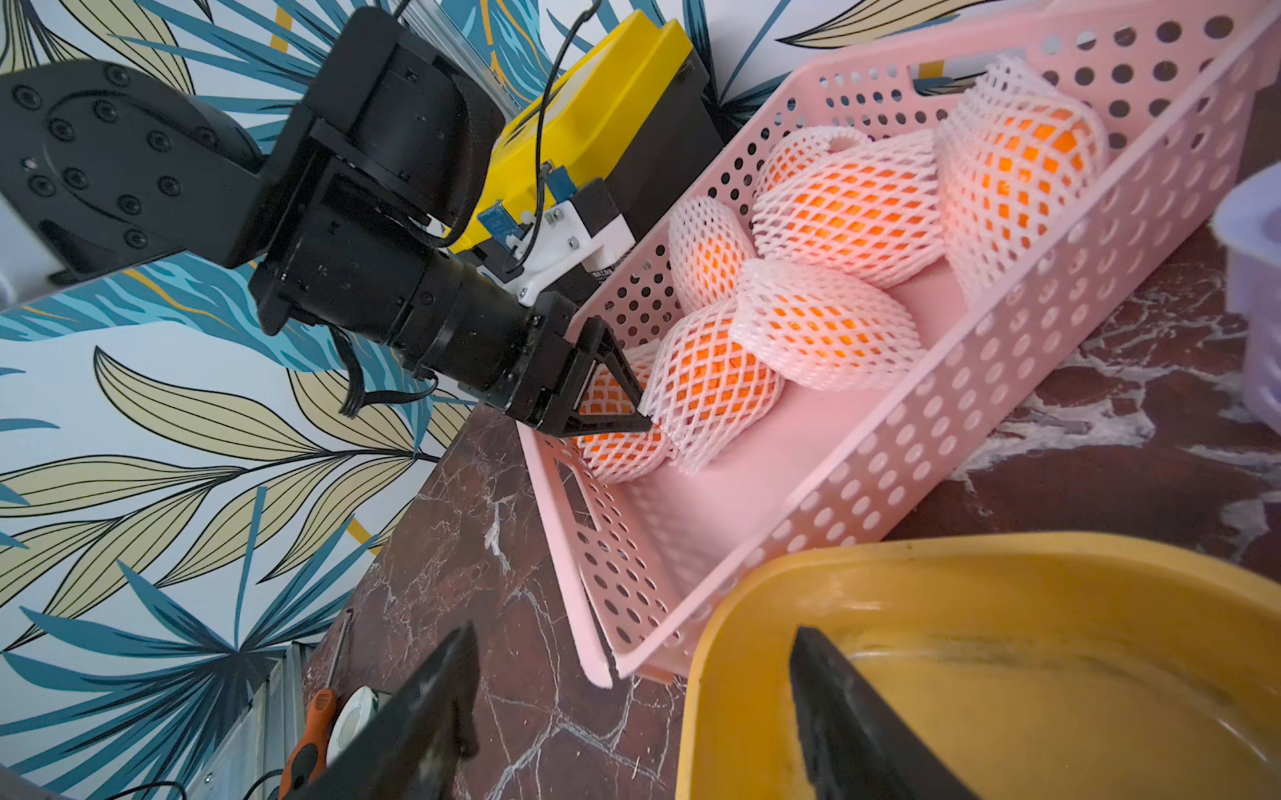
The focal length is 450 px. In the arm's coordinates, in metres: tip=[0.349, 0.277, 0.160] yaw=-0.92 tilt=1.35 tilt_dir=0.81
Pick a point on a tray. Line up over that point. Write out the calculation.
Tray: pixel (900, 553)
Going straight down, the gripper lands at: (858, 778)
Error right in the picture ≈ 0.050 m
Error up in the picture ≈ 0.040 m
Picture right, in the arm's axes = (cos(yaw), sin(yaw)) = (cos(-0.92), sin(-0.92)) = (0.606, -0.796)
Picture up, in the arm's axes = (-sin(yaw), cos(yaw)) = (0.796, 0.606)
Move = error right × picture right + error up × picture up = 0.050 × (0.606, -0.796) + 0.040 × (0.796, 0.606) = (0.062, -0.016) m
Goal = tip + move = (0.349, 0.277) + (0.062, -0.016) = (0.411, 0.261) m
Length of the move = √(0.062² + (-0.016)²) = 0.064 m
Lined up before the move (within 0.02 m)? 0.064 ≥ 0.02, so no
